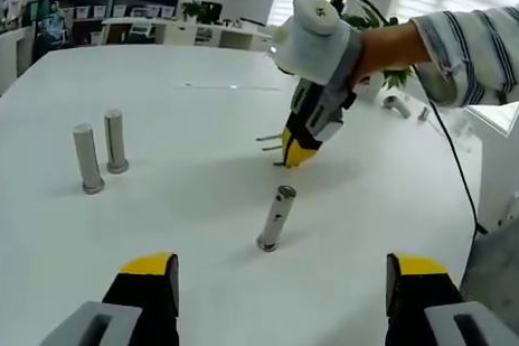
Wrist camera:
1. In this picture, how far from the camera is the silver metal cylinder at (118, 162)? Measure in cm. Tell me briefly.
It's about 20.9 cm away.
